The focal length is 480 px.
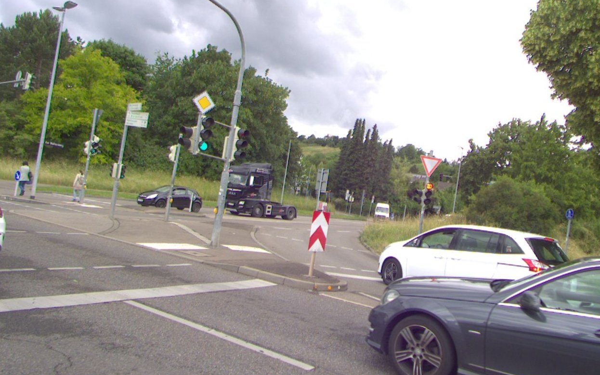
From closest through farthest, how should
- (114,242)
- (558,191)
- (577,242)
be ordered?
(114,242) < (577,242) < (558,191)

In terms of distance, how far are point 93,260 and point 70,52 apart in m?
50.9

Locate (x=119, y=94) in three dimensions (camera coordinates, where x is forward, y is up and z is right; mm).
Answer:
(50654, 9042, -18099)

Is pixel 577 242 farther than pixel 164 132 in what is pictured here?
No

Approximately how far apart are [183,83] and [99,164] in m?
14.8

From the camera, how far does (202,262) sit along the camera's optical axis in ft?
32.7

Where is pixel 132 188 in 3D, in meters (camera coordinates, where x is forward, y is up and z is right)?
(43.97, -0.13, -14.70)

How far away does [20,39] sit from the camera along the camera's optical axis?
2027 inches

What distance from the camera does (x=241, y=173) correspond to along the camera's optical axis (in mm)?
33520

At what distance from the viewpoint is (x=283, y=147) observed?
2511 inches

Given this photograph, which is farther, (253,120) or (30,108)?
(253,120)

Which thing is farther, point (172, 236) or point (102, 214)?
point (102, 214)

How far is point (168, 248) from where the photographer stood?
11.5m

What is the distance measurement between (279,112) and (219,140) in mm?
11277

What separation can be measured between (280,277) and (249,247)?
5.16m

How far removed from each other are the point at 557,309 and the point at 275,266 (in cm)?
688

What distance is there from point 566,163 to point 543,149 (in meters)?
1.80

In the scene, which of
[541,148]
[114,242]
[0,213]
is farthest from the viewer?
[541,148]

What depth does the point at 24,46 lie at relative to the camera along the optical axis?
51.1 m

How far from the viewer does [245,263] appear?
1003cm

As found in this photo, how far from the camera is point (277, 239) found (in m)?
18.7

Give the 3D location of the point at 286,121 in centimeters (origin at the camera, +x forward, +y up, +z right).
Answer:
(7493, 981, -189)

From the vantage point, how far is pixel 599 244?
25.9 meters
